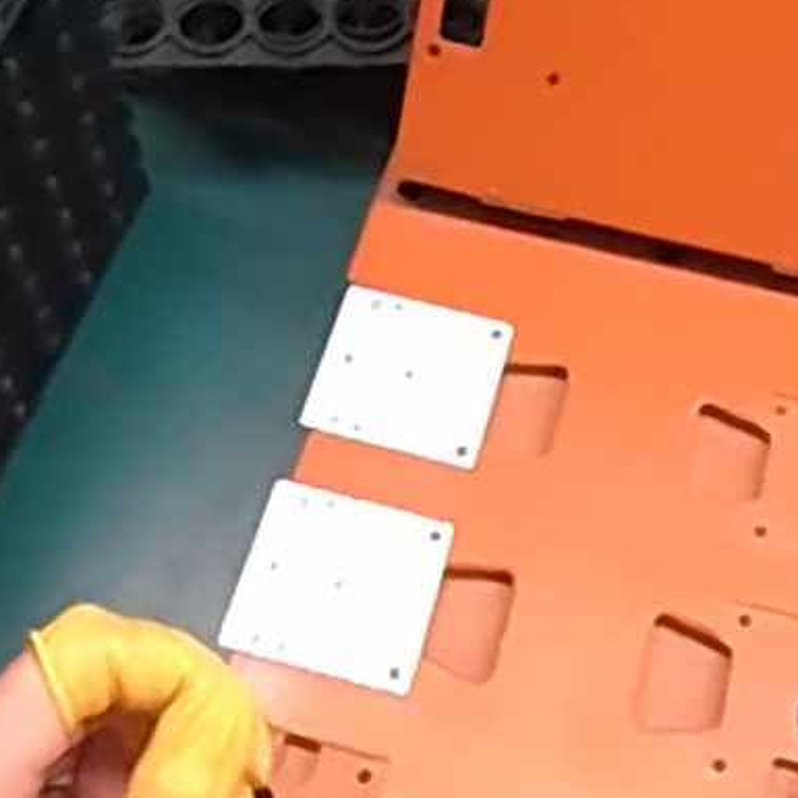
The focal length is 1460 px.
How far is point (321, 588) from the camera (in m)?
0.359
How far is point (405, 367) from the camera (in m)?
0.390
